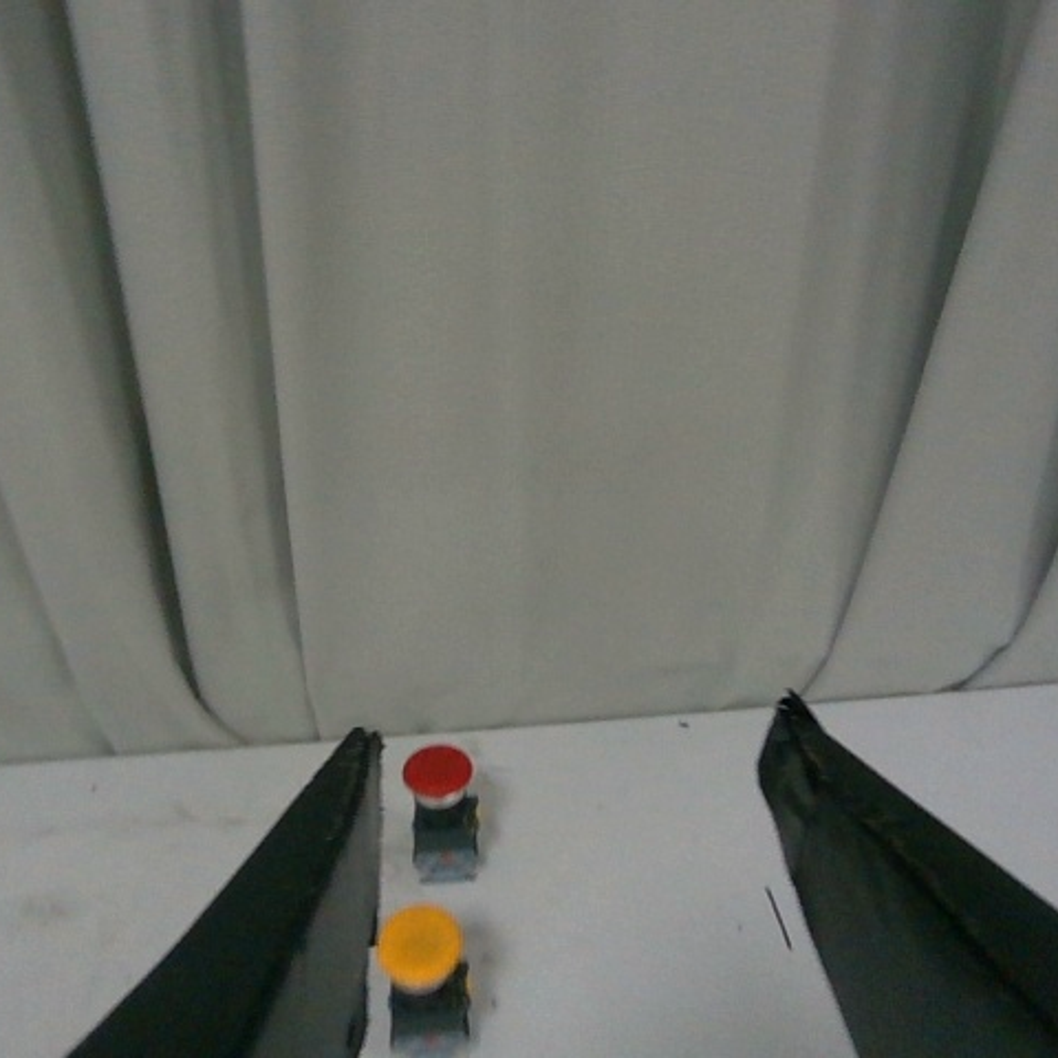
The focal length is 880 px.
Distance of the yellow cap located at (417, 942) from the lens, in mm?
roughly 334 millimetres
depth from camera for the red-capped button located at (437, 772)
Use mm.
roughly 436 millimetres
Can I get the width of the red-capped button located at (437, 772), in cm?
roughly 3.3 centimetres
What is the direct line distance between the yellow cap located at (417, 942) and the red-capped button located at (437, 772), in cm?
roughly 10.9 centimetres
